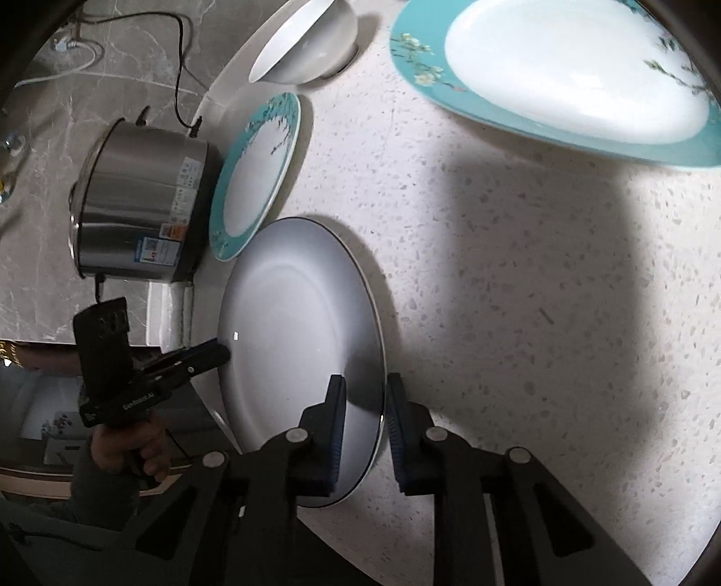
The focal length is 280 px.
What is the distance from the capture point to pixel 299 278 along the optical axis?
0.523 ft

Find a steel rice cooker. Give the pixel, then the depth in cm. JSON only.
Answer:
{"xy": [139, 203], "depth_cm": 23.6}

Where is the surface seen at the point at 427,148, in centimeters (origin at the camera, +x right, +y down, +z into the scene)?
(3.4, -8.3, 12.1)

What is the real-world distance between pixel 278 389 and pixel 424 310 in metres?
0.113

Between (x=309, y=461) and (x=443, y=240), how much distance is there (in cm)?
10.1

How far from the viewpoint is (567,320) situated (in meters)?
0.080

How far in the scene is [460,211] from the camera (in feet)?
0.363

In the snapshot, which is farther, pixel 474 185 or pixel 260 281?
pixel 260 281

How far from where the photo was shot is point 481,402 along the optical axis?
10.1 centimetres

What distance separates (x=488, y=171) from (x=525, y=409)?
10.0 centimetres

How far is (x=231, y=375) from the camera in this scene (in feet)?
0.749

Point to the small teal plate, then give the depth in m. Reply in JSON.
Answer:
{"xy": [256, 176], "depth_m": 0.238}

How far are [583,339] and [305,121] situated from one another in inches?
10.02

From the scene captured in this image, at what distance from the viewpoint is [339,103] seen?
0.172 m

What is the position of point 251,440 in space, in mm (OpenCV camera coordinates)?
(-93, 108, 203)

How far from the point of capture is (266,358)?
0.188 metres

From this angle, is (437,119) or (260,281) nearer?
(437,119)

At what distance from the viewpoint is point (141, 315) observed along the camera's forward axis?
0.462m

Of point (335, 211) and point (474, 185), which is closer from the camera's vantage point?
point (474, 185)
